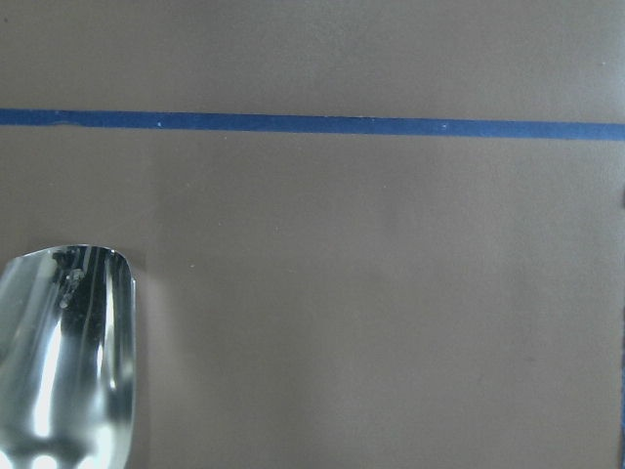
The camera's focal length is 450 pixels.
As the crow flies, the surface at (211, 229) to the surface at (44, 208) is 10.0 cm.
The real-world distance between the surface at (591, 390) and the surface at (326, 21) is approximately 27.7 cm.
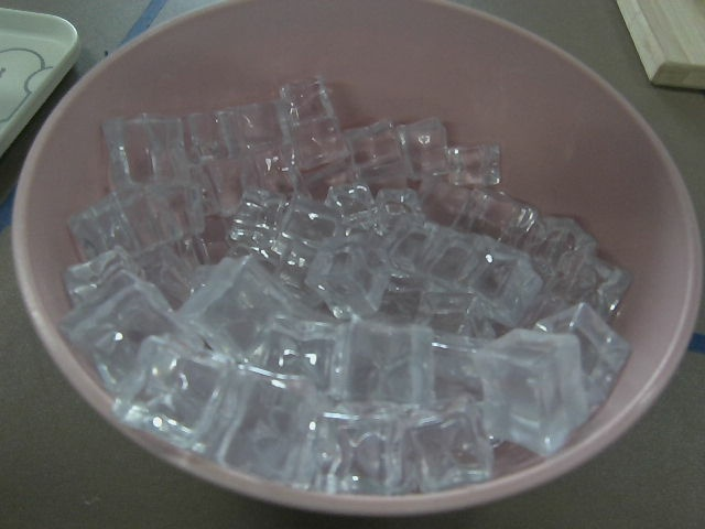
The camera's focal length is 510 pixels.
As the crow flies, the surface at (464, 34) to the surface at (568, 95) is 5.0 cm.
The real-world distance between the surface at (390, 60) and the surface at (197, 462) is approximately 18.5 cm.
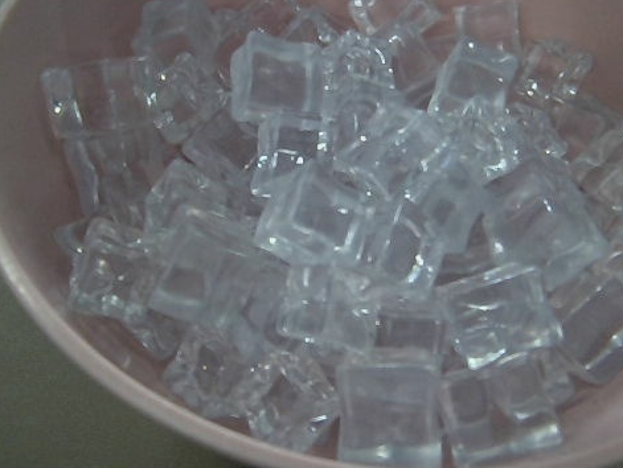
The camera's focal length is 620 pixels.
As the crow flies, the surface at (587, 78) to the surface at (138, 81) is 14.8 cm.
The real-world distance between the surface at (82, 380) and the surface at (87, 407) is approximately 1.0 cm.
